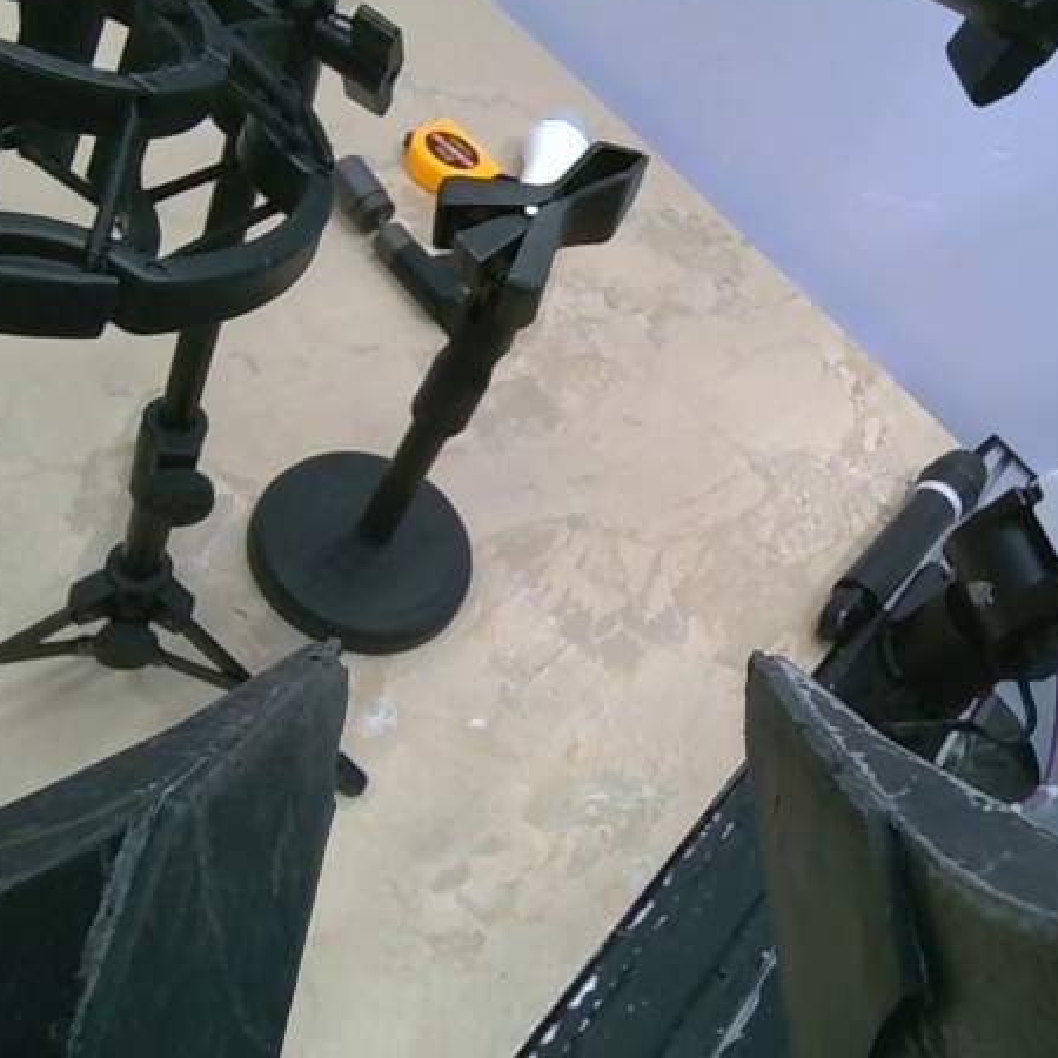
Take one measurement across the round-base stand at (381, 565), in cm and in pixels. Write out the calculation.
Actual size ~ 10.7 cm
Endpoints: (258, 501), (460, 607)
Apparent size = sqrt((460 - 258)**2 + (607 - 501)**2) = 228 px
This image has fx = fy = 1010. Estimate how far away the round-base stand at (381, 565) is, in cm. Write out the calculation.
Depth = focal length * actual size / apparent size = 1010 * 10.7 / 228 = 47.4 cm
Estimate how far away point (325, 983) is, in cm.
38.2
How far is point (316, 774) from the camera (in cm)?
12.6
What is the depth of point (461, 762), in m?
0.460
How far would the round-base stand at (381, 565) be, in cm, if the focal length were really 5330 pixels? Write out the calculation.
Depth = focal length * actual size / apparent size = 5330 * 10.7 / 228 = 250.1 cm
